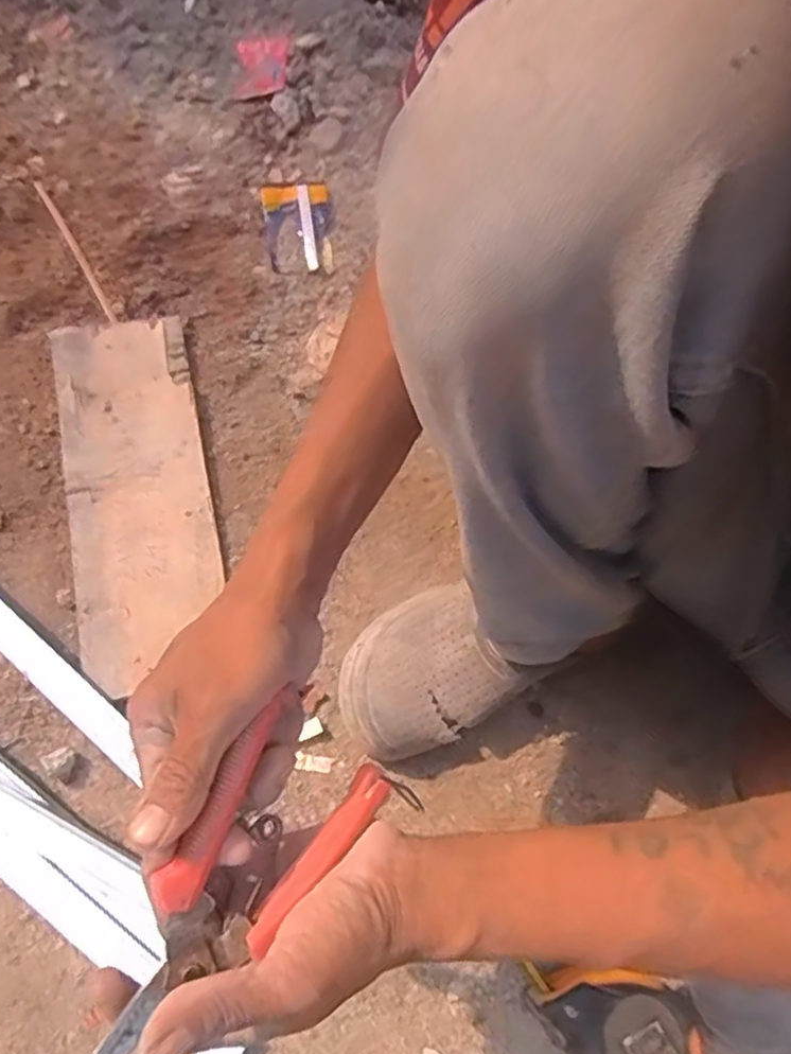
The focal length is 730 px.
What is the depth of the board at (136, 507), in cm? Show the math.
Endpoints: (87, 325), (126, 696)
Real size ≈ 31.4 cm
Size in pixels = √((126 - 87)² + (696 - 325)²) = 373 px
Depth = focal length · real size / size in pixels = 730 · 31.4 / 373 = 61.5 cm
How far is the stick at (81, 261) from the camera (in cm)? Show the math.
Endpoints: (37, 180), (116, 324)
Real size ≈ 15.9 cm
Size in pixels = √((116 - 37)² + (324 - 180)²) = 164 px
Depth = focal length · real size / size in pixels = 730 · 15.9 / 164 = 70.8 cm
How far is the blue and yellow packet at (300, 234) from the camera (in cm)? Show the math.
Endpoints: (295, 182), (295, 274)
Real size ≈ 9.1 cm
Size in pixels = 274 - 182 = 92 px
Depth = focal length · real size / size in pixels = 730 · 9.1 / 92 = 72.2 cm
